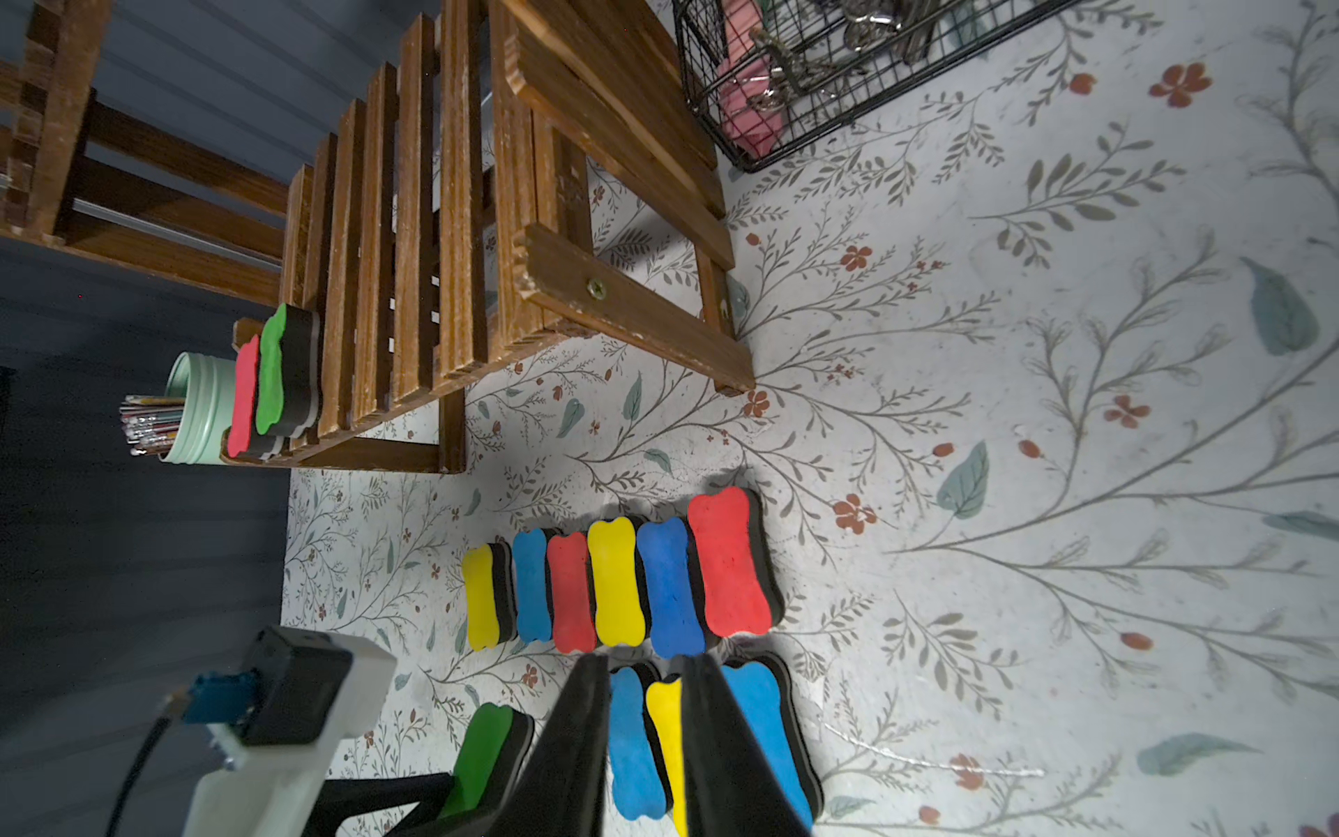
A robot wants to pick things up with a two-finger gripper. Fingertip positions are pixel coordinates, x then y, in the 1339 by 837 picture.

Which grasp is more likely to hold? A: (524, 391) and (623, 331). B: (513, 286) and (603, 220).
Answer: B

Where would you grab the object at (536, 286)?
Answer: [[529, 370], [587, 179]]

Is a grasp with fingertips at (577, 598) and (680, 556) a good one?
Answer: No

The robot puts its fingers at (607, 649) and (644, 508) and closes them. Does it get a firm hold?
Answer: Yes

